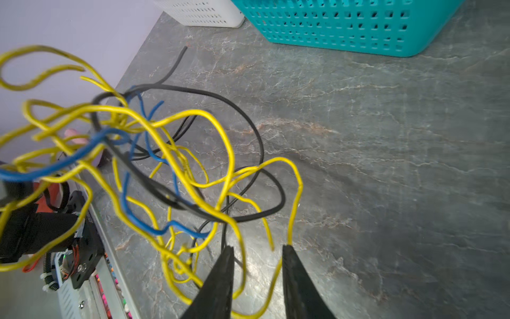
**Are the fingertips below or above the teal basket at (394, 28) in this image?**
below

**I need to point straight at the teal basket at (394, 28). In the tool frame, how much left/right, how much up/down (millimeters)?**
115 right, 107 up

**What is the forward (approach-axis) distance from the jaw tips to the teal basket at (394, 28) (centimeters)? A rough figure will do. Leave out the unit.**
11

